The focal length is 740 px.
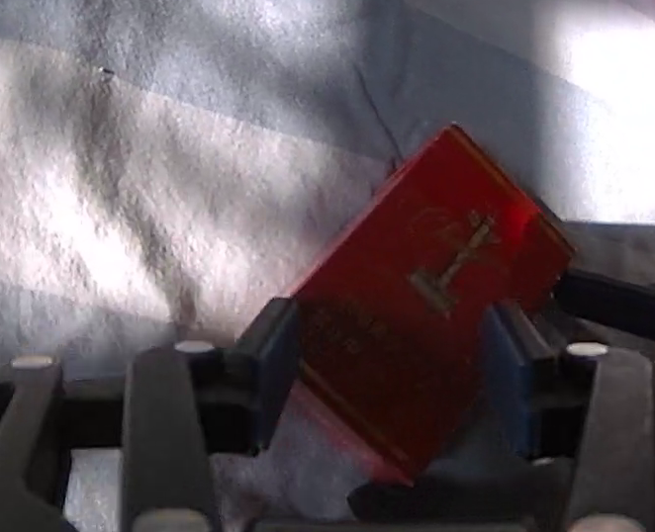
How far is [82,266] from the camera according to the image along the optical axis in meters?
0.170

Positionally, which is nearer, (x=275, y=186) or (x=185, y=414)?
(x=185, y=414)

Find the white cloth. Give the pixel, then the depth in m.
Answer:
[63, 4], 0.178 m

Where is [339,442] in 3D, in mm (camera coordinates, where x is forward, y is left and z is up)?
(188, -3, -46)

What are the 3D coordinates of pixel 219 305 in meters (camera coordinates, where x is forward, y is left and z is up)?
(0.187, 0.028, -0.010)

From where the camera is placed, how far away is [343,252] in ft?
0.610

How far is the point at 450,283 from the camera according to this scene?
0.194m

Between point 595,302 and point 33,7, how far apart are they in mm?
188

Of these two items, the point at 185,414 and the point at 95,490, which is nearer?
the point at 185,414

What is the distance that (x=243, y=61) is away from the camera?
7.99 inches

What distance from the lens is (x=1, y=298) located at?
0.159 meters

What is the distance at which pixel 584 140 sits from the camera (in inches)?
10.54

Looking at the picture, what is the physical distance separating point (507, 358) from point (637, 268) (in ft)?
0.569

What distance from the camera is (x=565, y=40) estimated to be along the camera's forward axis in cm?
27.6

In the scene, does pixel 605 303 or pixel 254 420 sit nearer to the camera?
pixel 254 420

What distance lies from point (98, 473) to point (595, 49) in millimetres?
248

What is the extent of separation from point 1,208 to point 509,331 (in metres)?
0.117

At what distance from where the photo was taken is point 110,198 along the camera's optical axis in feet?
0.578
